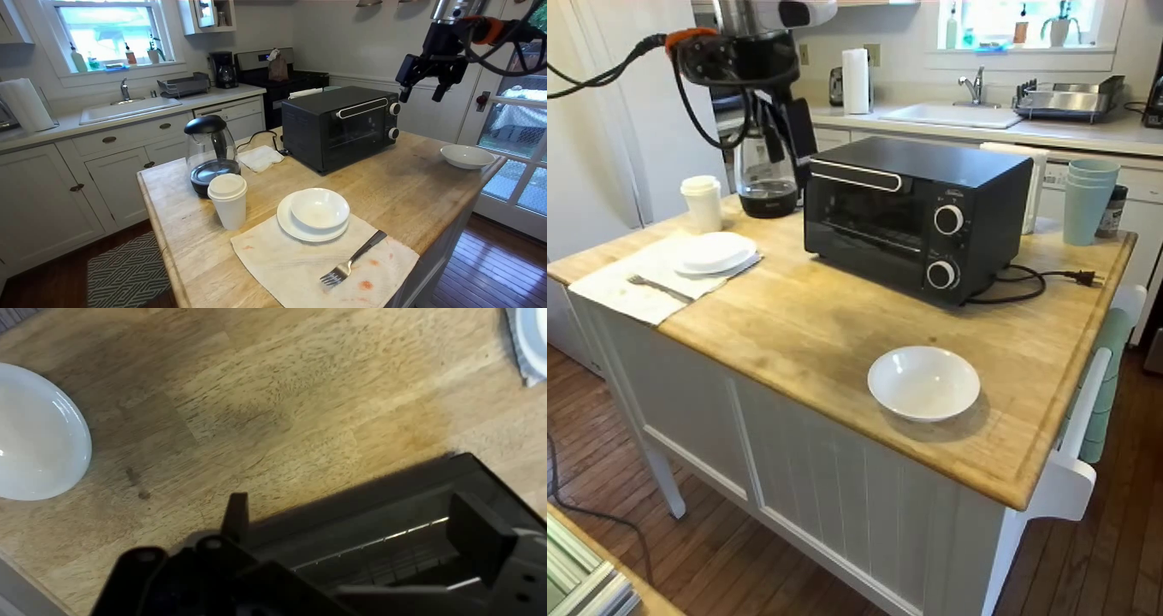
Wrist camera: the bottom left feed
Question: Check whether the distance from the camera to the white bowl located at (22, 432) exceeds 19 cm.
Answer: yes

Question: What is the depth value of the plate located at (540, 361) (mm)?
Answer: 375 mm

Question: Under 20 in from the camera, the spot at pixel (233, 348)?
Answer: yes

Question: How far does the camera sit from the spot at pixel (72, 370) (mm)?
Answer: 352 mm

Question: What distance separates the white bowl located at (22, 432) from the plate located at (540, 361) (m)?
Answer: 0.519 m

